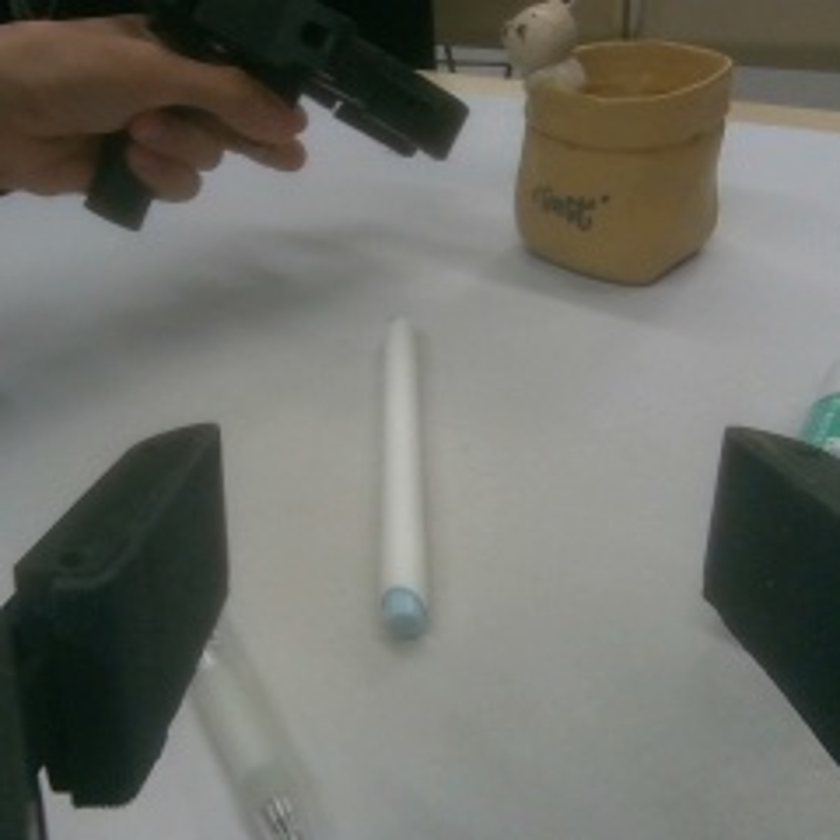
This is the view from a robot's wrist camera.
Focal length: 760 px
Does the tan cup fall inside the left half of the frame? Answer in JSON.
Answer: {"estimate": "no"}
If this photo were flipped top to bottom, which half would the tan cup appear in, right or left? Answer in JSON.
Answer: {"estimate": "right"}
